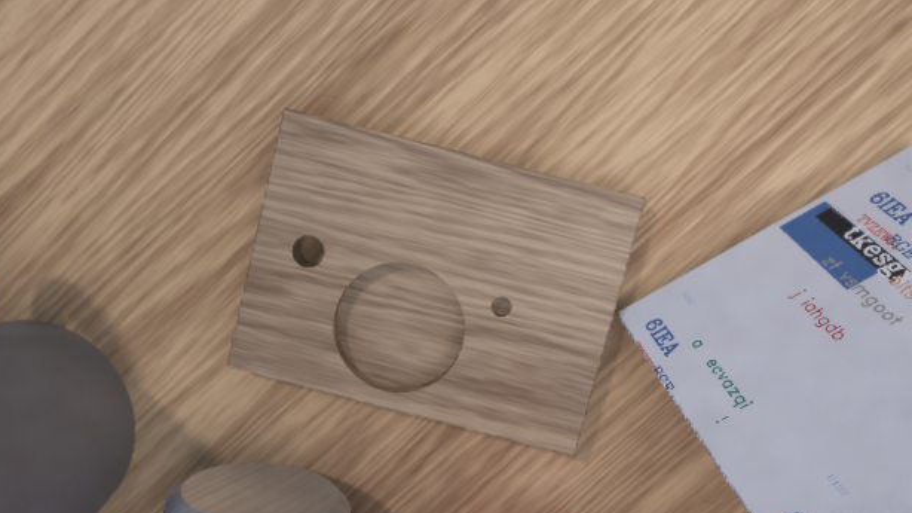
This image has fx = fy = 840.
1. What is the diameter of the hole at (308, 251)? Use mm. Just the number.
10
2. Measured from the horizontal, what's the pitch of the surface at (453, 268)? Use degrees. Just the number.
0
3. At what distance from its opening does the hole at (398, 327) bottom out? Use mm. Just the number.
7
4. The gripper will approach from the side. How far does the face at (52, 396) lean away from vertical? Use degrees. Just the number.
5
